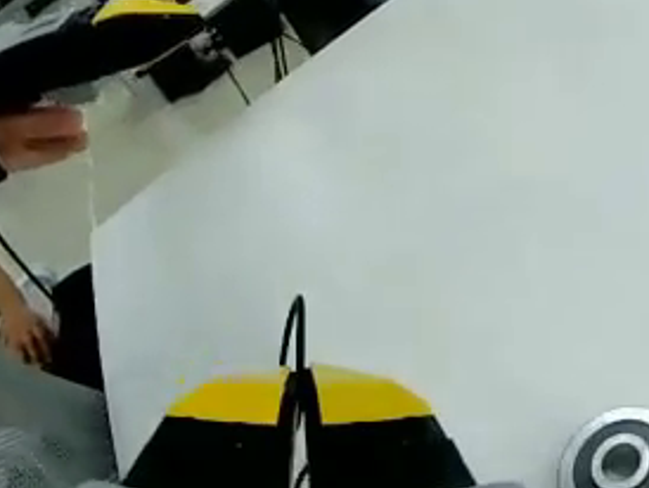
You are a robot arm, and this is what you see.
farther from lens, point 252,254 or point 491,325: Point 252,254.
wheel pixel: 619,465
